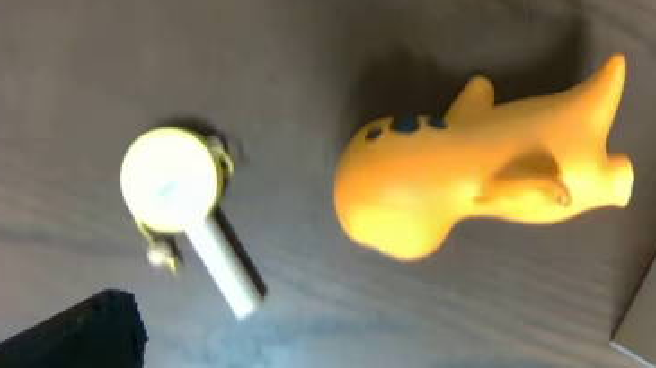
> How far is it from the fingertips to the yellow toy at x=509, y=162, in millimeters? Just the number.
168
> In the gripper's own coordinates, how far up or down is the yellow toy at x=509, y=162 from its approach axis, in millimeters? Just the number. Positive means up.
-59
